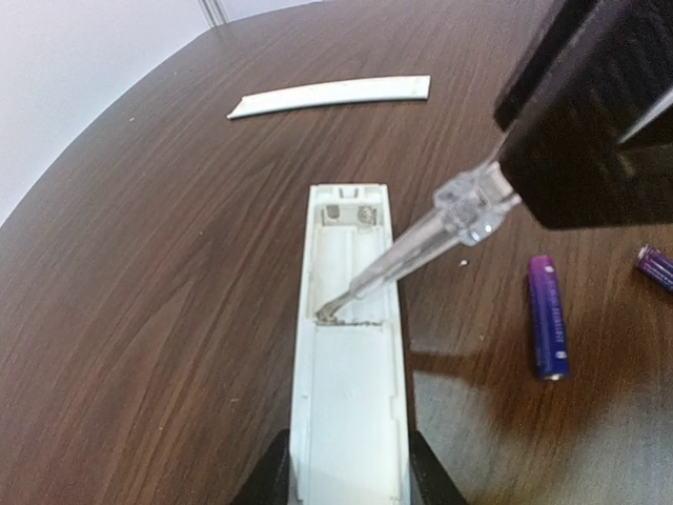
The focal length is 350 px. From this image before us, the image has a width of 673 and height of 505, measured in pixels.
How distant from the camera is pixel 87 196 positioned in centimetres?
25.7

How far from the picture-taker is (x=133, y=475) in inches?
4.22

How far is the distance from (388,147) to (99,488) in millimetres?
216

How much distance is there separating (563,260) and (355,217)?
8.1cm

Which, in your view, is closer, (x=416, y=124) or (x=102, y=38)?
(x=416, y=124)

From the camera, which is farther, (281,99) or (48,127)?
(48,127)

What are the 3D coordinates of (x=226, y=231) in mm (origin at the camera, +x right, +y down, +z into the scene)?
(-60, -16, 172)

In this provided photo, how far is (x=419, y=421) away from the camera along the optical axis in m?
0.100

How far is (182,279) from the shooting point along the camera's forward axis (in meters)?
0.161

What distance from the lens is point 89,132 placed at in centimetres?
39.1

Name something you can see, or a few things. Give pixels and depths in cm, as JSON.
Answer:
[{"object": "dark wooden tabletop", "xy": [159, 264], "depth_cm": 17.3}, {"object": "battery", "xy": [547, 317], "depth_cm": 10.2}, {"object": "thin white cover strip", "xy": [331, 97], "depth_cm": 22.4}, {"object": "remote control", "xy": [352, 359], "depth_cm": 9.1}]

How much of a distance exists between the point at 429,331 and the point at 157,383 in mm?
113

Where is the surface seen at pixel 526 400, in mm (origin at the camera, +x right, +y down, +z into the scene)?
(56, 43, 94)

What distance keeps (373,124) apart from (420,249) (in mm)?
147

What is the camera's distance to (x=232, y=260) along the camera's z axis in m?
0.159

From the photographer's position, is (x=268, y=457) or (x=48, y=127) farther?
(x=48, y=127)

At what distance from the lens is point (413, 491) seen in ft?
0.231

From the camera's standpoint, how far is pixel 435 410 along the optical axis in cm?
10.1
